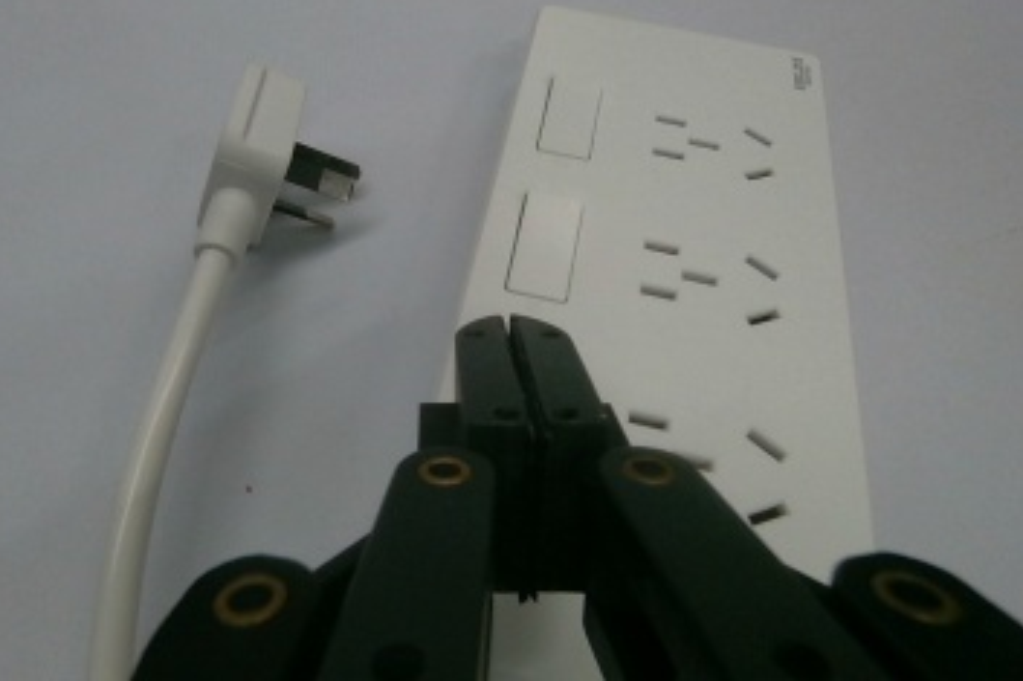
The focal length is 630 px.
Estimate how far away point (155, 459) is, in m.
0.114
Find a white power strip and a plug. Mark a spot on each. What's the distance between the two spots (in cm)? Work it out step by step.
White power strip: at (659, 244), depth ≈ 14.6 cm
Plug: at (262, 160), depth ≈ 14.3 cm
Gap in the image plane ≈ 9.3 cm
Depth gap = 14.6 - 14.3 = 0.3 cm
Straight-line distance = √(gap in the image plane² + depth gap²) = √(9.3² + 0.3²) = 9.3 cm
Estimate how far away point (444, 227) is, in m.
0.177
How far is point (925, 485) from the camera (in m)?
0.145
